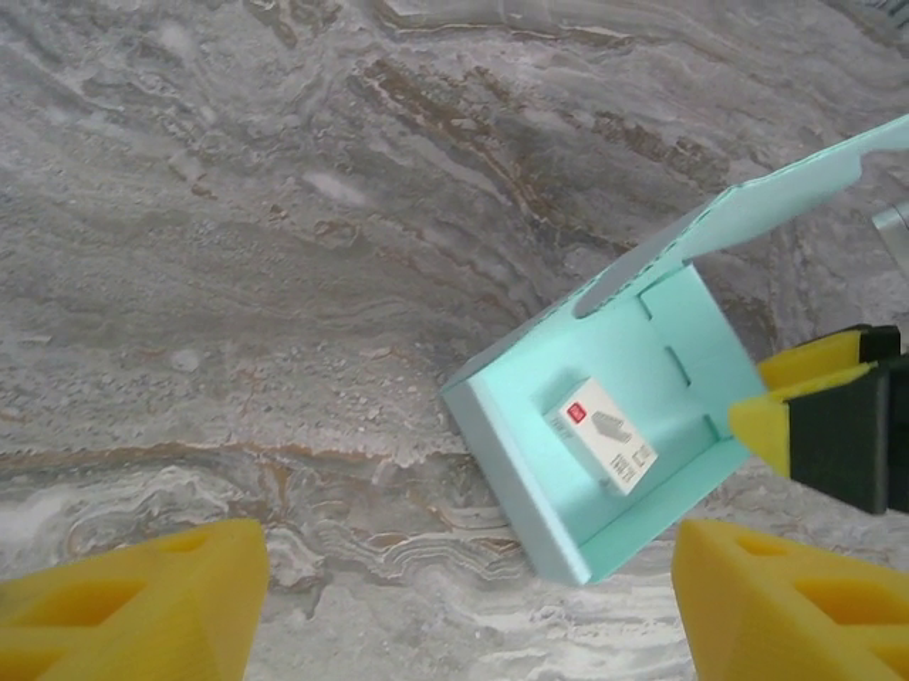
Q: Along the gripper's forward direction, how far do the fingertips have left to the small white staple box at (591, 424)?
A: 16.3 cm
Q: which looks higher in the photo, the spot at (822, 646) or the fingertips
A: the fingertips
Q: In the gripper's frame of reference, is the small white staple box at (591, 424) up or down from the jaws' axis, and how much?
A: down 8.5 cm
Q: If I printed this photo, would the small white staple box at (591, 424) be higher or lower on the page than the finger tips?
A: higher
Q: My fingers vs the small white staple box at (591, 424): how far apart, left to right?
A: right 6.1 cm
